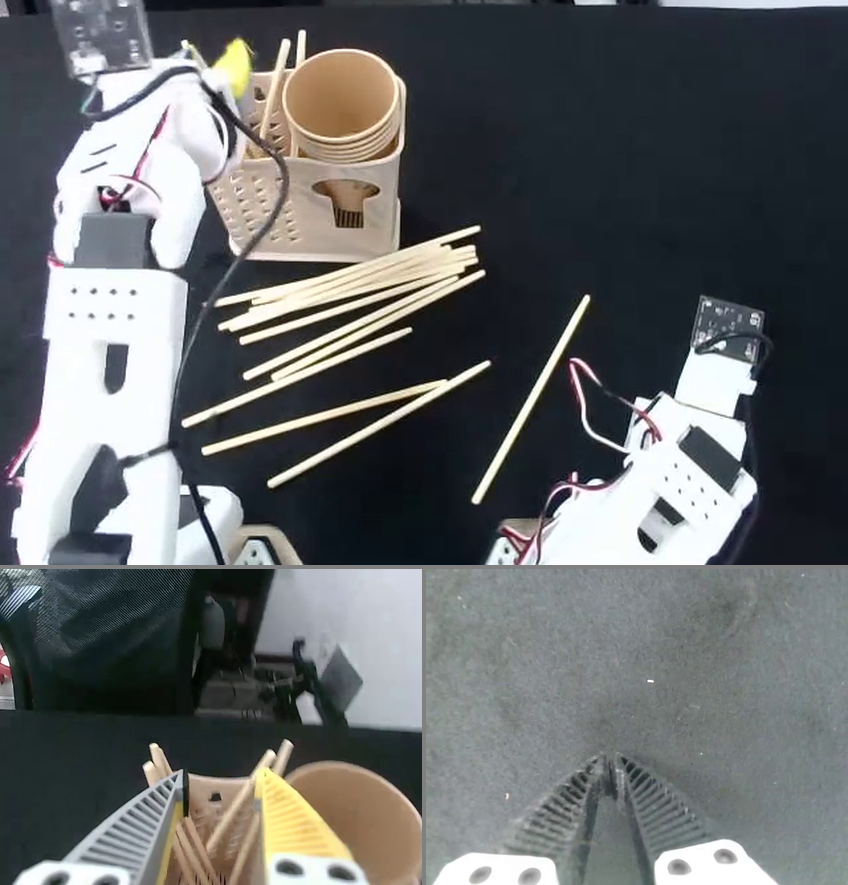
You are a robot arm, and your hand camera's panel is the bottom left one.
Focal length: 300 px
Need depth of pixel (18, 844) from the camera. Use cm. 30 centimeters
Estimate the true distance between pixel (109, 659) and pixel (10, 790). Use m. 0.31 meters
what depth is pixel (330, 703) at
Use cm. 123 centimeters
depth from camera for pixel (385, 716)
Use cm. 94 centimeters
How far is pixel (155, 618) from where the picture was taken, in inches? 21 inches
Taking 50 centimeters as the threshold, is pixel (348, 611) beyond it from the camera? yep
